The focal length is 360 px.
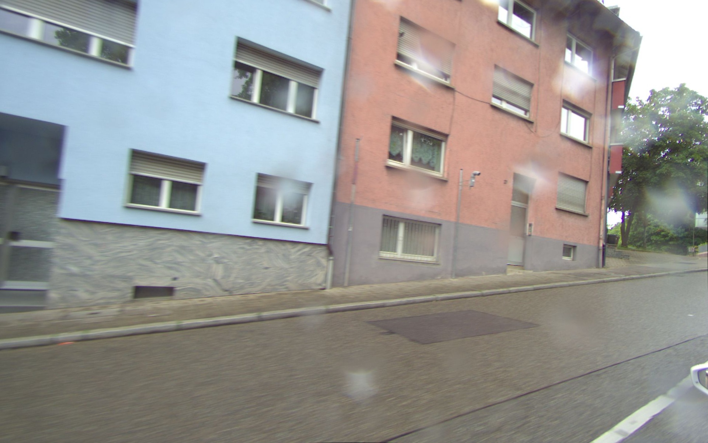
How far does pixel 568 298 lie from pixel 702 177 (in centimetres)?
2621

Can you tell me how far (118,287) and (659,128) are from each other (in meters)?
33.9

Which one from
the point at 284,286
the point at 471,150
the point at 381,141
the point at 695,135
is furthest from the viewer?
the point at 695,135

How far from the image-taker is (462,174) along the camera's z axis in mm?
11408

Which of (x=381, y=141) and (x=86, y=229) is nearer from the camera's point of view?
(x=86, y=229)

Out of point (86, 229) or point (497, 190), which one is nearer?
point (86, 229)

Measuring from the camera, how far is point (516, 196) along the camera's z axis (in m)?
13.6

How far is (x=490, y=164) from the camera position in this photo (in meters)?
12.0

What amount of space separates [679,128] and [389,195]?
2720 centimetres

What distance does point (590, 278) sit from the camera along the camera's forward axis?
1178 cm

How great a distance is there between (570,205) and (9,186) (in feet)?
56.5

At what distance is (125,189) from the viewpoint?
7040 millimetres

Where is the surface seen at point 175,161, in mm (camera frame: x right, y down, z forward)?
(-3691, -1220, 7382)

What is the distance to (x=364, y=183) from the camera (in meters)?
9.57

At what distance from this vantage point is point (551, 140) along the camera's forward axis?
13.8m

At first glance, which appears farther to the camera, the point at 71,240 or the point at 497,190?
the point at 497,190

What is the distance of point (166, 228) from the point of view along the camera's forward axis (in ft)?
23.5

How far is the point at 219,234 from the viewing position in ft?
25.1

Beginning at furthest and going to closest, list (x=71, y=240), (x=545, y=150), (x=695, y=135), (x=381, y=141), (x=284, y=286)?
(x=695, y=135) > (x=545, y=150) > (x=381, y=141) > (x=284, y=286) > (x=71, y=240)

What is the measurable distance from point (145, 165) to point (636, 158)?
32620 mm

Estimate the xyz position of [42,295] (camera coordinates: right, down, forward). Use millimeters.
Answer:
(-5390, 1175, 6235)

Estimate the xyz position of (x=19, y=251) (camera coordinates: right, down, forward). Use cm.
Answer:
(-671, 53, 723)

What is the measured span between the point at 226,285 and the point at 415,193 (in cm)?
561
